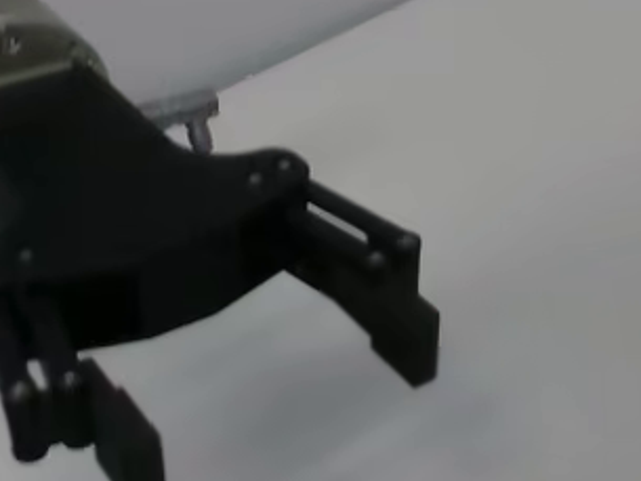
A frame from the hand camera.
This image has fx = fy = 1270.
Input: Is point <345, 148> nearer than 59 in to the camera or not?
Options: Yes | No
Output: Yes
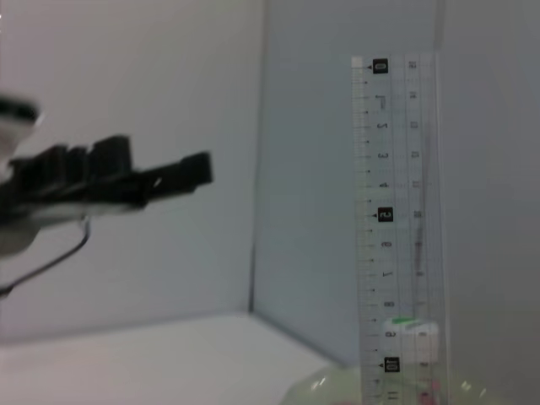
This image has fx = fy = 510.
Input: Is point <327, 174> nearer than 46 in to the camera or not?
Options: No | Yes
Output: Yes
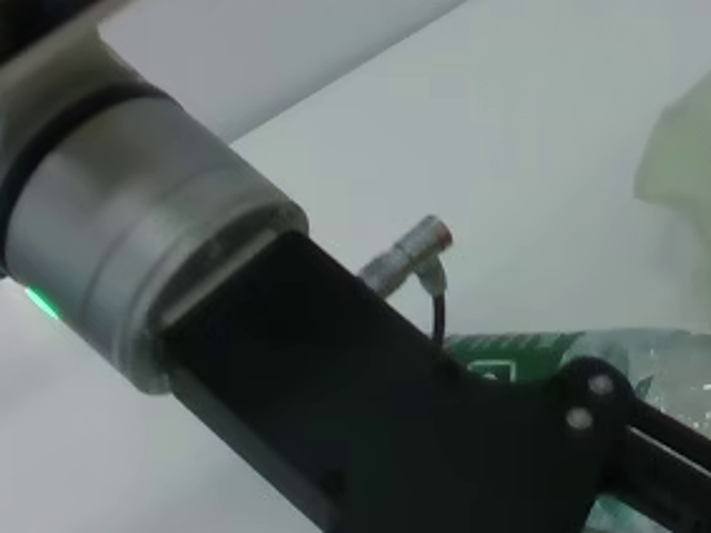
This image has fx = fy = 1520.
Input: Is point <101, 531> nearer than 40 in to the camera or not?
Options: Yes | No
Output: Yes
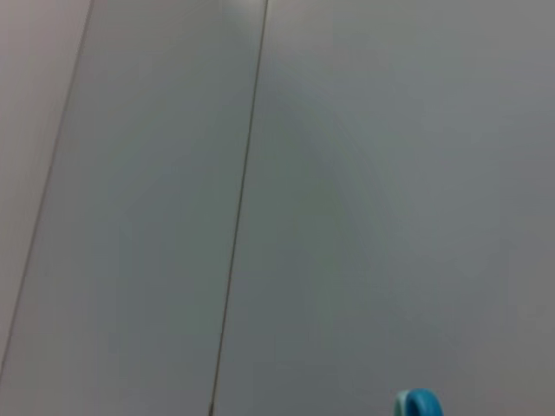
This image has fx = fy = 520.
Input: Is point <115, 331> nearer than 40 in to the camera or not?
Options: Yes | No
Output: Yes
